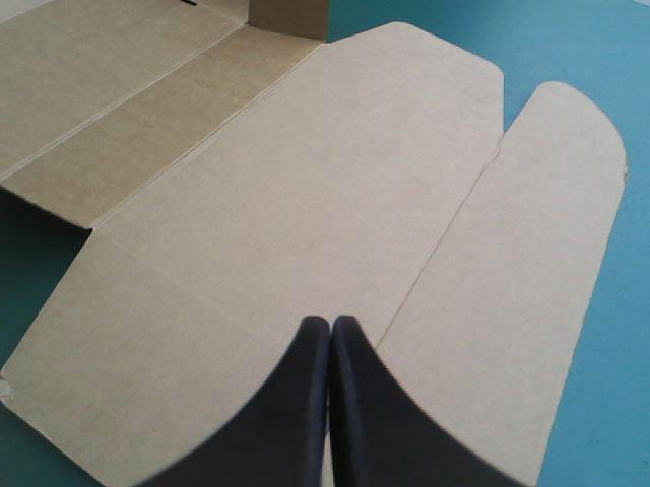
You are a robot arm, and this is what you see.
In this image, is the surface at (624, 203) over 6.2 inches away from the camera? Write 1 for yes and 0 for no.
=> 1
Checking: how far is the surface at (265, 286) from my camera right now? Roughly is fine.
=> 12 inches
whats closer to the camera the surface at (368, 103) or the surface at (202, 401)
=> the surface at (202, 401)
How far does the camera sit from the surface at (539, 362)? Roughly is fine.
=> 12 inches
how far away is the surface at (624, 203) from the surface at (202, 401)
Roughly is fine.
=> 13 inches
